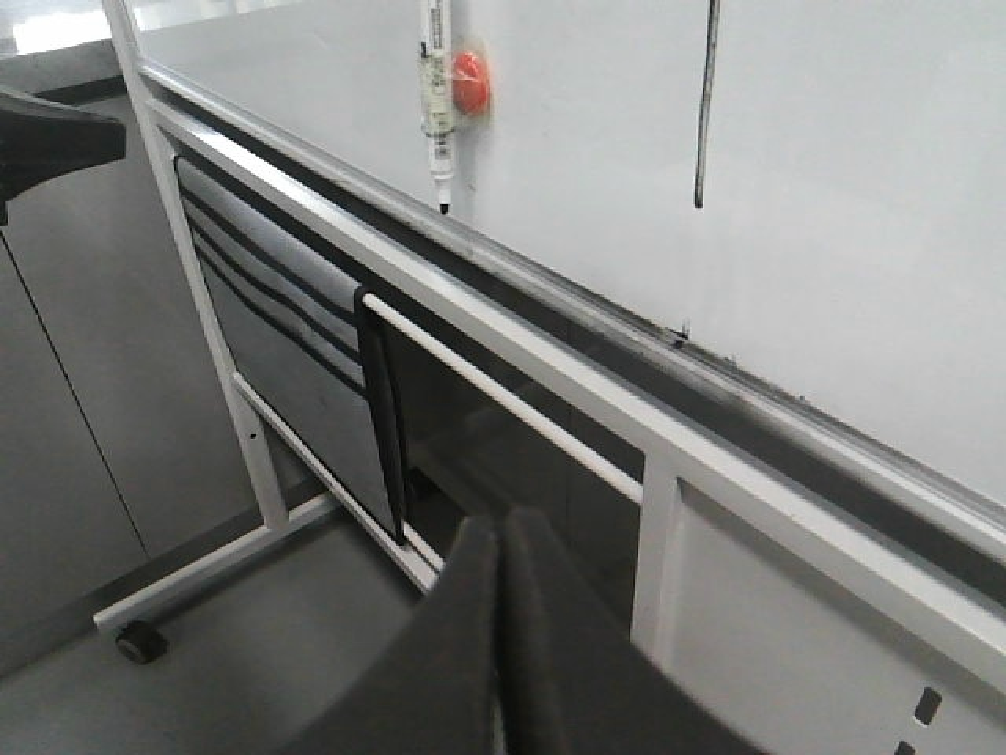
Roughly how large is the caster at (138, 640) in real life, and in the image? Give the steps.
True size: about 6.6 cm
Edge pixels: (125, 627), (155, 658)
Apparent size = sqrt((155 - 125)^2 + (658 - 627)^2) = 43 px
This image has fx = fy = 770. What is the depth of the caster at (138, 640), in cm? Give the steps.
Depth = focal length * true size / apparent size = 770 * 6.6 / 43 = 118.2 cm
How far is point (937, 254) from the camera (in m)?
0.235
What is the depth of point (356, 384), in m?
0.675
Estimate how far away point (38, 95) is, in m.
0.806
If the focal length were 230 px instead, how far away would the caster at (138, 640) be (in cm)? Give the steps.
Depth = focal length * true size / apparent size = 230 * 6.6 / 43 = 35.3 cm
